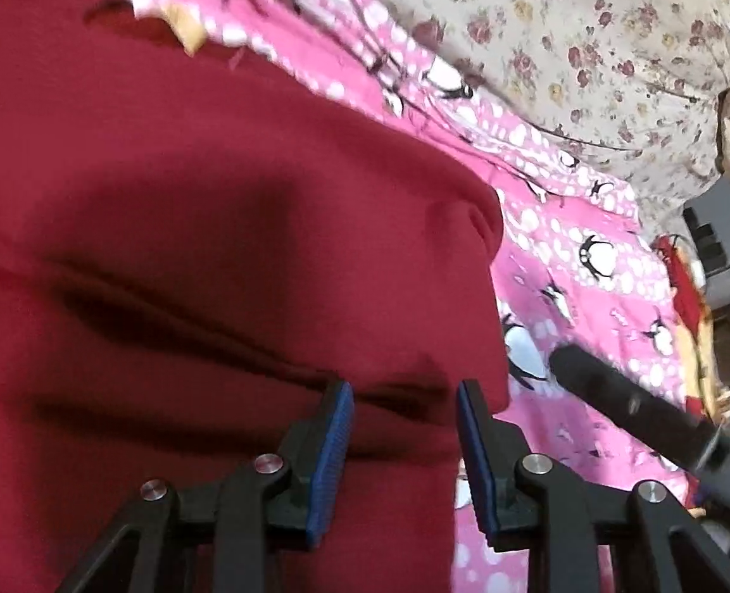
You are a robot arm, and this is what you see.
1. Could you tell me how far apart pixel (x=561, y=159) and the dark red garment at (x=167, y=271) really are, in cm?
39.1
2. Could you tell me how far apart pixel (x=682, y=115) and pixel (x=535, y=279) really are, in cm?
43.5
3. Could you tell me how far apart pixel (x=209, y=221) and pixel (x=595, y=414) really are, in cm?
30.2
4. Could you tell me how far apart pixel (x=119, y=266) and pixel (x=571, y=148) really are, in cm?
43.2
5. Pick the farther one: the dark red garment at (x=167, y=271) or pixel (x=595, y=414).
pixel (x=595, y=414)
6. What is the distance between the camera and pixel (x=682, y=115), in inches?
15.5
